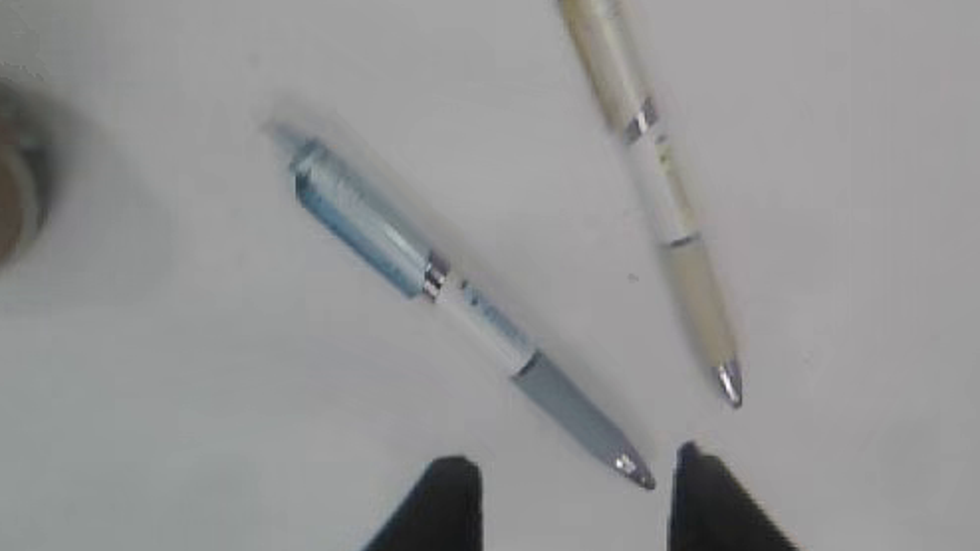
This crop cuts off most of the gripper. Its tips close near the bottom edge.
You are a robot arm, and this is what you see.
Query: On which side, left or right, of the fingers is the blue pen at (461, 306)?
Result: left
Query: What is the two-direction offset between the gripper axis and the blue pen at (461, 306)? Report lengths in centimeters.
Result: 3.1 cm left and 3.4 cm down
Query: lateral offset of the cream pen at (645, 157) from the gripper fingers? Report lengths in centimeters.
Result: 2.0 cm right
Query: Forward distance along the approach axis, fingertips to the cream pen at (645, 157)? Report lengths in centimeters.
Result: around 16.3 cm
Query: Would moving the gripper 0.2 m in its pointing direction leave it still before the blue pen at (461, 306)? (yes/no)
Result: no
